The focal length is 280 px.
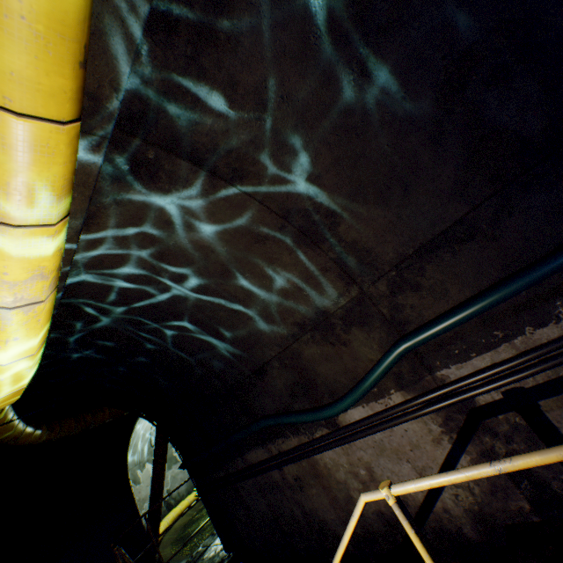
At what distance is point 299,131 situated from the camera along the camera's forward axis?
6.92 feet

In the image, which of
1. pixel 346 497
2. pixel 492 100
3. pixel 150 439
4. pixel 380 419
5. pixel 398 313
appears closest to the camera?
pixel 492 100

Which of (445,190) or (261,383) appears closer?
(445,190)

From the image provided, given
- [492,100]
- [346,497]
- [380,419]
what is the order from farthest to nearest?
[346,497], [380,419], [492,100]

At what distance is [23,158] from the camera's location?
43.8 inches

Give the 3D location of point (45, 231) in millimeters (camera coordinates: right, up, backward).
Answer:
(-1129, 238, -1346)

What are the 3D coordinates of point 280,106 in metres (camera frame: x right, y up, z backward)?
(-0.01, 1.24, -1.98)

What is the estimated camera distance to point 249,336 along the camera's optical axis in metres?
3.57

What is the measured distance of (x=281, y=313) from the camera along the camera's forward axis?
127 inches

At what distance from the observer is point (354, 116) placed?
203 centimetres

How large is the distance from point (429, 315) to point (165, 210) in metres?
2.49

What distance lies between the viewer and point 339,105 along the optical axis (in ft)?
6.53

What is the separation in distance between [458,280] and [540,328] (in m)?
0.62

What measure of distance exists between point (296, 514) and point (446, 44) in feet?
17.0

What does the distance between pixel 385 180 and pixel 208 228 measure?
161 cm

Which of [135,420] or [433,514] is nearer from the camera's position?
[433,514]

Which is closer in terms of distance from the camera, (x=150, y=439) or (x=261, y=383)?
(x=261, y=383)

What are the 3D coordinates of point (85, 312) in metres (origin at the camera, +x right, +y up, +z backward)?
(-2.28, -0.36, -3.28)

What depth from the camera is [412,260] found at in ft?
7.99

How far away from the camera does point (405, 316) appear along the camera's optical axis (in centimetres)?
258

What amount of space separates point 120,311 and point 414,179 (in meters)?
3.45

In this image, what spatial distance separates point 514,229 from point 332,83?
166 centimetres

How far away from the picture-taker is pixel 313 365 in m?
3.26
